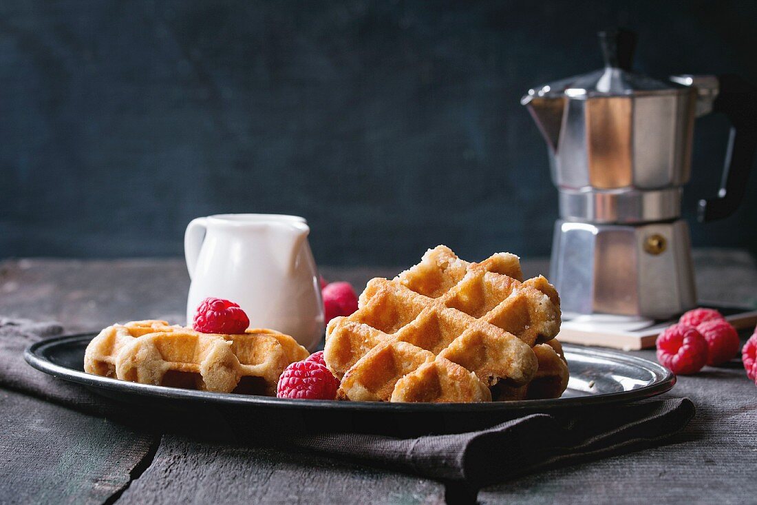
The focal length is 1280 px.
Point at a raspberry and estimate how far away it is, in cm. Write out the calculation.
Pixel: (307, 382)
Endpoints: (279, 381), (338, 383)
Size in the image = sqrt((338 - 279)^2 + (383 - 381)^2) = 59 px
Actual size ≈ 2.4 cm
Distance from the camera = focal length * actual size / size in the image = 1280 * 2.4 / 59 = 52.1 cm
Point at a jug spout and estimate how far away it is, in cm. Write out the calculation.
Pixel: (546, 116)
Endpoints: (529, 92), (557, 151)
Size in the image = sqrt((557 - 529)^2 + (151 - 92)^2) = 65 px
Actual size ≈ 3.8 cm
Distance from the camera = focal length * actual size / size in the image = 1280 * 3.8 / 65 = 74.8 cm
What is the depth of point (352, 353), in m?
0.528
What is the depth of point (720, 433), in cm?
52.2
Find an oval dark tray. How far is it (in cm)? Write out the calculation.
Pixel: (578, 393)
Endpoints: (24, 356), (669, 388)
Size in the image = sqrt((669 - 24)^2 + (388 - 356)^2) = 646 px
Actual size ≈ 27.2 cm
Distance from the camera = focal length * actual size / size in the image = 1280 * 27.2 / 646 = 53.9 cm
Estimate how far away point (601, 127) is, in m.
0.733
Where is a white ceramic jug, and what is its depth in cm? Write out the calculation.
Pixel: (257, 271)
Endpoints: (188, 226), (322, 314)
Size in the image = sqrt((322 - 188)^2 + (314 - 226)^2) = 160 px
Actual size ≈ 7.6 cm
Distance from the camera = focal length * actual size / size in the image = 1280 * 7.6 / 160 = 60.8 cm
